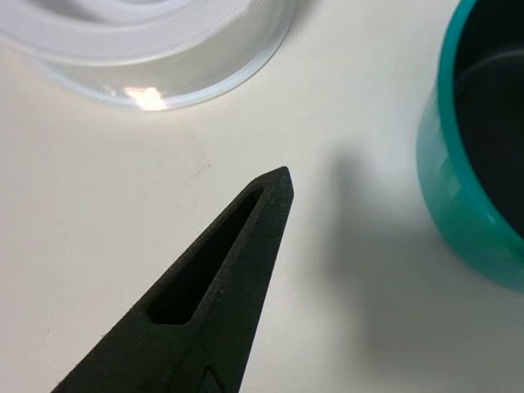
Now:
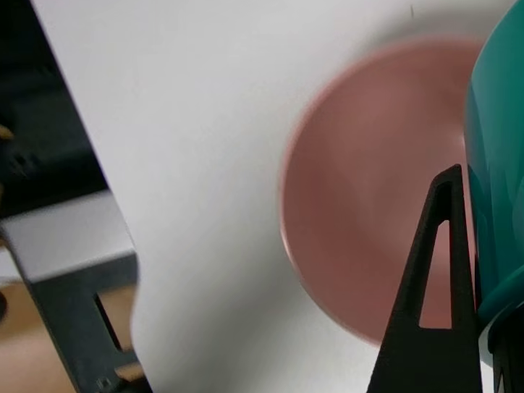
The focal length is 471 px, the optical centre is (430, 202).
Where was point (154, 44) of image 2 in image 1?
out of view
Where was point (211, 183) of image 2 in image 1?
out of view
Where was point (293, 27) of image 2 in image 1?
out of view
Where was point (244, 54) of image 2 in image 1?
out of view
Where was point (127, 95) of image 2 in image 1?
out of view
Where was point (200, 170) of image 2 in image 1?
out of view
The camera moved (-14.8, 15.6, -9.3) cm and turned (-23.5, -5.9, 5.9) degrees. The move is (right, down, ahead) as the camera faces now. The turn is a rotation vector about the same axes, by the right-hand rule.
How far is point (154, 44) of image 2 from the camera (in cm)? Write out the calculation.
In image 1: out of view, so can't triangulate
Estimated depth ≈ 26.1 cm
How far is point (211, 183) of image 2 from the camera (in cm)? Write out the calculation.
In image 1: out of view, so can't triangulate
Estimated depth ≈ 27.7 cm
